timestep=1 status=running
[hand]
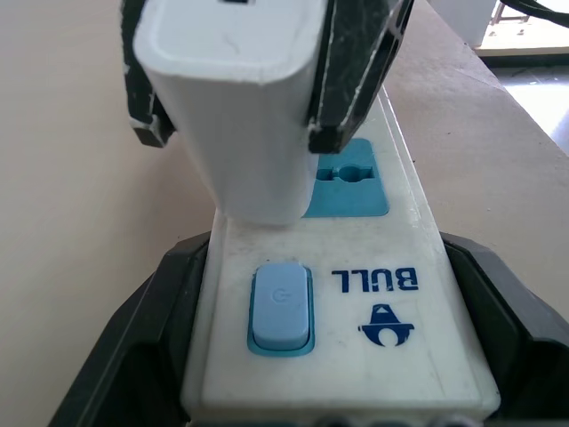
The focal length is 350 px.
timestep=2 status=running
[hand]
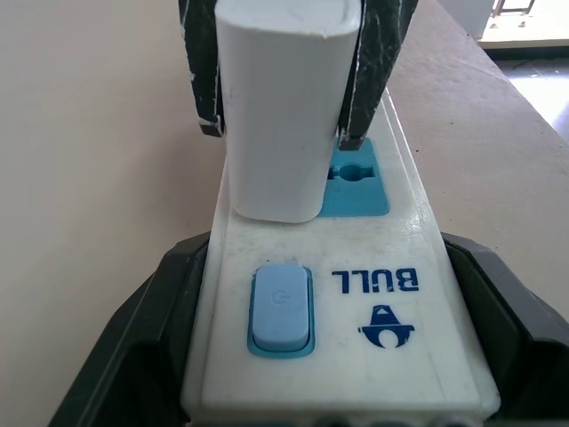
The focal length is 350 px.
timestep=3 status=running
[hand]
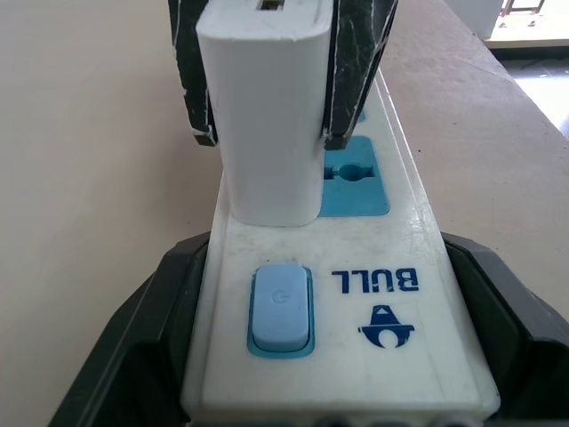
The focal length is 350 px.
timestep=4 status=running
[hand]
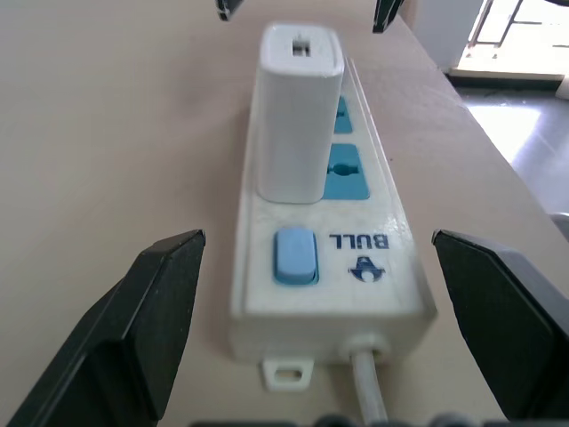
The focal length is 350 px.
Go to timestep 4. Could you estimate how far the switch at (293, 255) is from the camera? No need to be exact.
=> About 10 cm from the camera.
